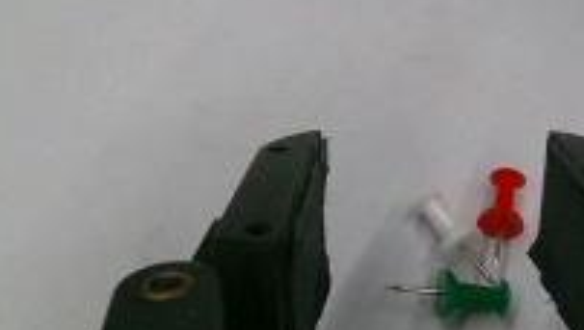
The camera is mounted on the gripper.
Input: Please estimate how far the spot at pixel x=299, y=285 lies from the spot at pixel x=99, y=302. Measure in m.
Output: Approximately 0.057 m.
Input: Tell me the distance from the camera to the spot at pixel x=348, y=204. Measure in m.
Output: Approximately 0.130 m.
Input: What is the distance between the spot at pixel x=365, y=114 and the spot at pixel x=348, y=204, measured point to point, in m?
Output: Approximately 0.024 m.
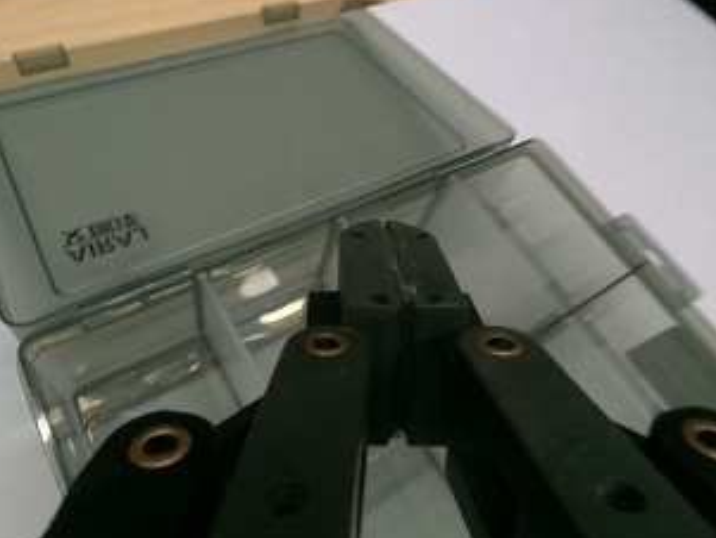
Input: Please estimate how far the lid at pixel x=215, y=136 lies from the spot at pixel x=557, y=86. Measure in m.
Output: Approximately 0.202 m.
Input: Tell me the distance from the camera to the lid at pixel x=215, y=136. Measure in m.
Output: Approximately 0.218 m.
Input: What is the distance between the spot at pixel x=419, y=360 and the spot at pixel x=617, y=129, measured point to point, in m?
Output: Approximately 0.269 m.
